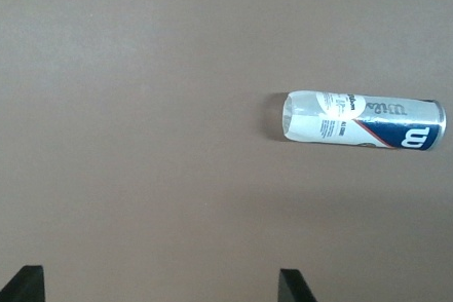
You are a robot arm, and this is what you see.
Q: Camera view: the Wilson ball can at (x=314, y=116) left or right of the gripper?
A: Right, I think.
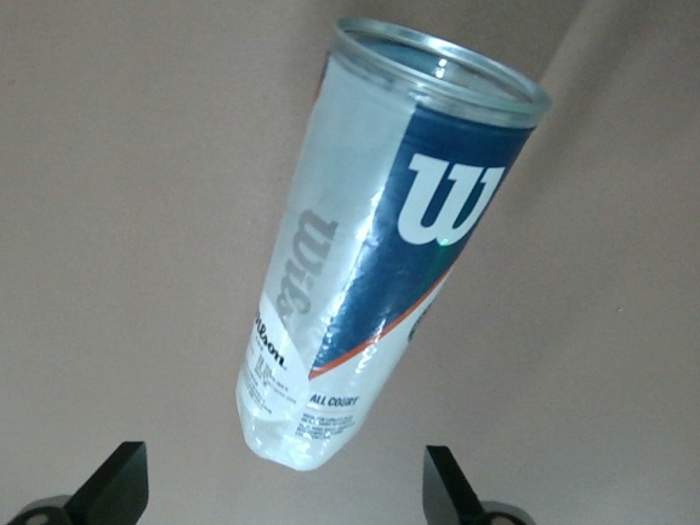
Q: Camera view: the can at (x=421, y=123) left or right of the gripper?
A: Right, I think.
